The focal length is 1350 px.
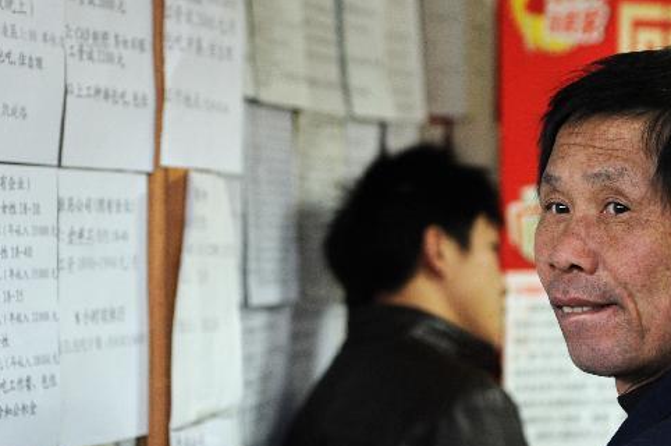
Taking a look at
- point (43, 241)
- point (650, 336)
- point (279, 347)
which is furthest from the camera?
point (279, 347)

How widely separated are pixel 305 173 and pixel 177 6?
67cm

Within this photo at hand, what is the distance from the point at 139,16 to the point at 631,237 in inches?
33.6

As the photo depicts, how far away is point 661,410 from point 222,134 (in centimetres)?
99

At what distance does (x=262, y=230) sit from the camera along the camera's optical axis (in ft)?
7.80

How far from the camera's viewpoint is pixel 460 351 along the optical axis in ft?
8.09

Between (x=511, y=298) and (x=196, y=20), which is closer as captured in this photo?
(x=196, y=20)

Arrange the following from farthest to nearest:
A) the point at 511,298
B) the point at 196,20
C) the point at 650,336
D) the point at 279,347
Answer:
the point at 511,298 → the point at 279,347 → the point at 196,20 → the point at 650,336

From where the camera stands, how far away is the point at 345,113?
2.66 m

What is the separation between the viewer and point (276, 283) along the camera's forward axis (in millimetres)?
2434

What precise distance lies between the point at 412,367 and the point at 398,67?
0.77 m

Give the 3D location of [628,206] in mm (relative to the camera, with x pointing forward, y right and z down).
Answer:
(1304, 278, -15)

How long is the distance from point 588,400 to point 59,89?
5.54 feet

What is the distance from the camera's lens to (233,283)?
2.13 m

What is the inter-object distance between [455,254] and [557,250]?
119cm

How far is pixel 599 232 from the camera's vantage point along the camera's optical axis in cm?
131

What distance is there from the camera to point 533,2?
301 centimetres

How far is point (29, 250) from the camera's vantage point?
1.67m

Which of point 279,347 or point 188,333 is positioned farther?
point 279,347

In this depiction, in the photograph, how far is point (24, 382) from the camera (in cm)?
164

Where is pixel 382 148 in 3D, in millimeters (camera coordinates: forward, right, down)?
(2831, 97, -155)

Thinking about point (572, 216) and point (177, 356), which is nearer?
point (572, 216)

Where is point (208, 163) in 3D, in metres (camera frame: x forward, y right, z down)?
(2.04, -0.19, -0.09)
